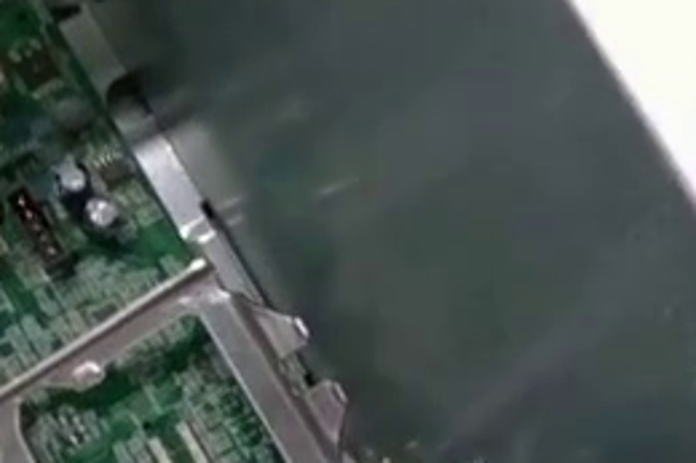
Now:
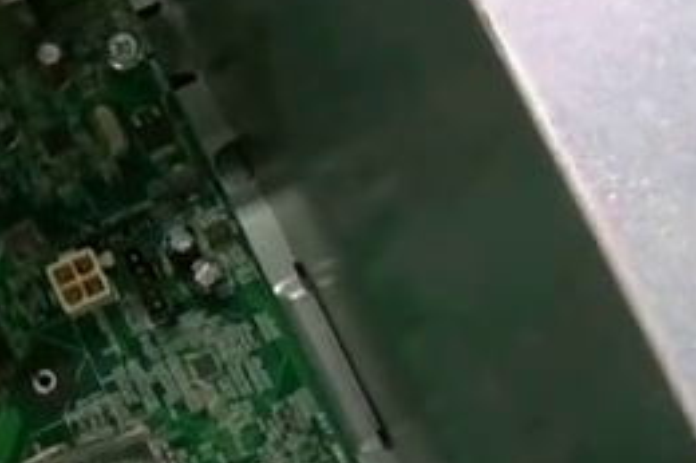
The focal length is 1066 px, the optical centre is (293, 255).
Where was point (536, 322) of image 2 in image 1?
[483, 148]
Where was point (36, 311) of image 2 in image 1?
out of view
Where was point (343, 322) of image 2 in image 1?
[258, 259]
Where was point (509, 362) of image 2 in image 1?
[451, 222]
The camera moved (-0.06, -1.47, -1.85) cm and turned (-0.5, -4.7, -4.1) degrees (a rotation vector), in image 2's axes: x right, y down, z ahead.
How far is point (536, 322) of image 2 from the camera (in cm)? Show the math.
Match in image 1: (483, 148)
Lens distortion: small
Corrected for the turn = (483, 148) rotated by (0.5, 4.7, 4.1) degrees = (583, 154)
Parallax in y = 154 - 322 = -168 px
Pixels from centre = 154 - 255 = -101 px
Depth = (focal length * move down - pixels from centre * move ahead) / parallax = (1066 * (-1.47) - (-101) * (-1.85)) / (-168) = (-1567.02 - 186.85) / (-168) = -1753.87 / (-168) = 10.4 cm
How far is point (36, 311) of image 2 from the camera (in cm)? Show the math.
Match in image 1: out of view, so can't triangulate
Depth by eye: about 21.6 cm
